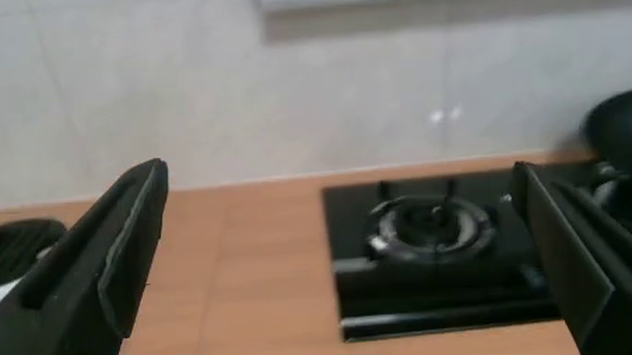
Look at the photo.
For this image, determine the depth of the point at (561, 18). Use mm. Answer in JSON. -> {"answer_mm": 894}
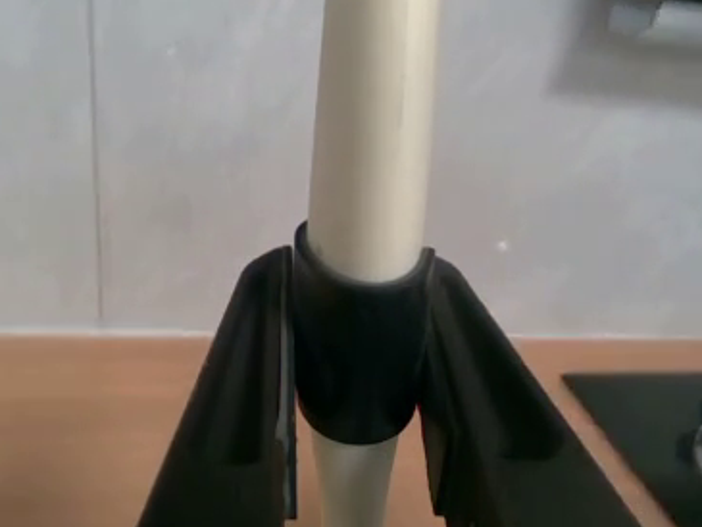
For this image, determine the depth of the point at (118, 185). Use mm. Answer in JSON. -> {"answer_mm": 589}
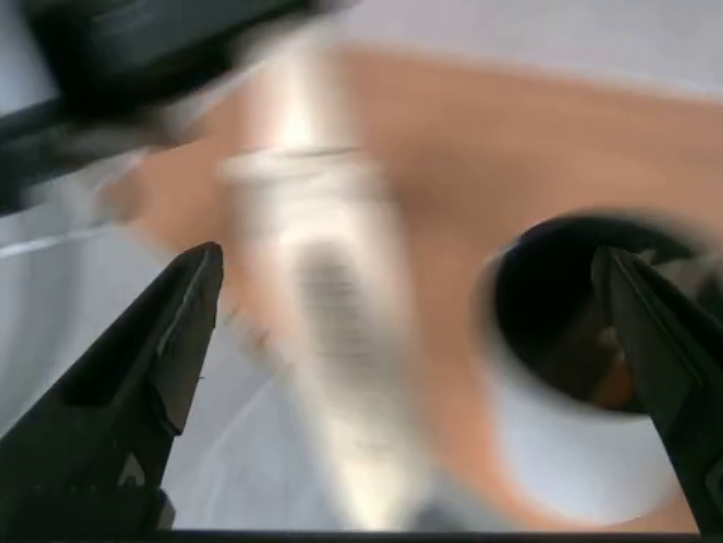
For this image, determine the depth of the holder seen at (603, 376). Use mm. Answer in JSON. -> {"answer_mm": 264}
